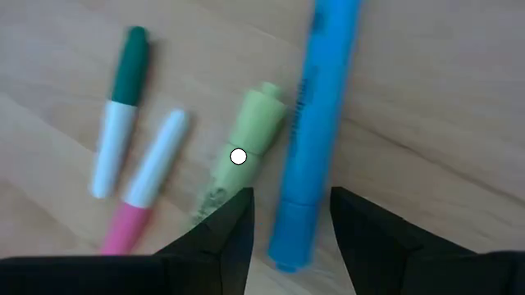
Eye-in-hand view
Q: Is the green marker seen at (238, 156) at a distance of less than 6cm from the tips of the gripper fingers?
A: yes
